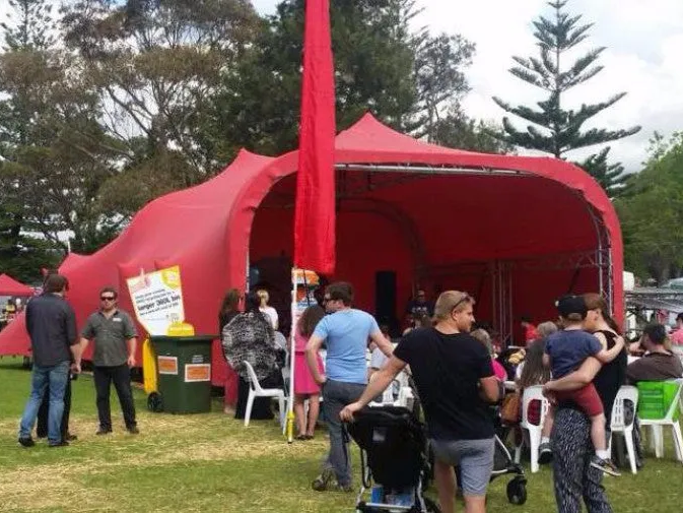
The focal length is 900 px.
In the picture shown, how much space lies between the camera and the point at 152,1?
1297 inches

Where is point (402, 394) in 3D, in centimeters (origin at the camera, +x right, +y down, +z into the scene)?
(56, 128, 830)

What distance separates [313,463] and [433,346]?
141 inches

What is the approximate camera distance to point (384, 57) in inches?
1258

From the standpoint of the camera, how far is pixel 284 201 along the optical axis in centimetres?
1907

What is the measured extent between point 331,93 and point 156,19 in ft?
86.0

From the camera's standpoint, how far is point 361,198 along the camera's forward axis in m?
20.4

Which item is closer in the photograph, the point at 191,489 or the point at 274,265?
the point at 191,489

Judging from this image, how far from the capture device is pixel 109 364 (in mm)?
8783

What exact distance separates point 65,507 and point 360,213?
1523 cm

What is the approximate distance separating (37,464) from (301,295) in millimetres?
6041

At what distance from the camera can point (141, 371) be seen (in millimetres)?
14819

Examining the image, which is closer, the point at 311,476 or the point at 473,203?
the point at 311,476

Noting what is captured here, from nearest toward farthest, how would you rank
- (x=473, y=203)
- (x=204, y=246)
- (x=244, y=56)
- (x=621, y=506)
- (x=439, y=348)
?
(x=439, y=348)
(x=621, y=506)
(x=204, y=246)
(x=473, y=203)
(x=244, y=56)

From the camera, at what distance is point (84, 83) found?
31724 mm

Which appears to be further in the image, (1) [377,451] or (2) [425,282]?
(2) [425,282]

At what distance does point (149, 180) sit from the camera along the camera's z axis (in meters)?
30.3

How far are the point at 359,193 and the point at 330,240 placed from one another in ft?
36.6

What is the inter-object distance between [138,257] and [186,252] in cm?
170

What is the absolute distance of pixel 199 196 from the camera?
15.9 m

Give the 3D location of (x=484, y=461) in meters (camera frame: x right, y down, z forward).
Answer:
(0.69, 0.98, 4.30)

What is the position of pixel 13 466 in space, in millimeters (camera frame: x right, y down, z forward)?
(-2721, 1744, 7430)

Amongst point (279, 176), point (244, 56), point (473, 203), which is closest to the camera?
point (279, 176)
